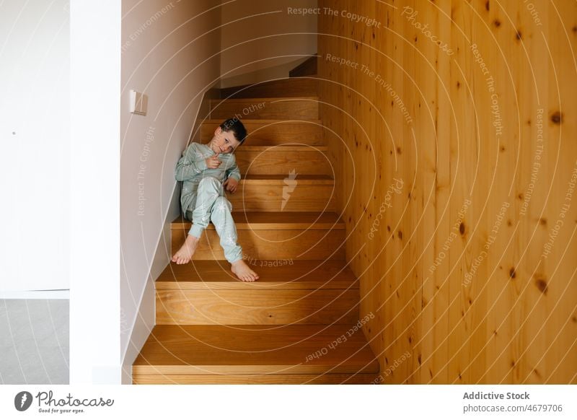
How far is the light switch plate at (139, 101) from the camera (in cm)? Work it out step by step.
Endpoints: (138, 91), (138, 114)
Physical size ≈ 6.9 cm
Size in pixels = 114 − 91 = 23 px
Focal length ≈ 450 px
Distance = focal length × physical size ÷ size in pixels = 450 × 6.9 ÷ 23 = 135.0 cm
